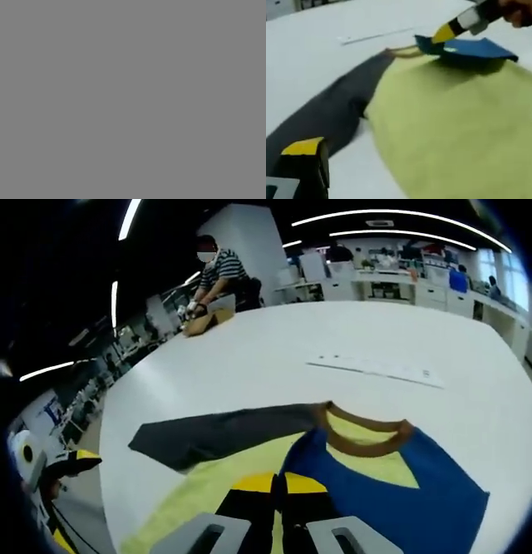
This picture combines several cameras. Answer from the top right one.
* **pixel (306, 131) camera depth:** 27 centimetres
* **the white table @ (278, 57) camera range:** 47 centimetres
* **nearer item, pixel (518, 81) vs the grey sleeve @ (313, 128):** the grey sleeve @ (313, 128)
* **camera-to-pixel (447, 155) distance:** 23 centimetres
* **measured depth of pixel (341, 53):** 46 centimetres
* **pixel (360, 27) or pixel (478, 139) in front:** pixel (478, 139)
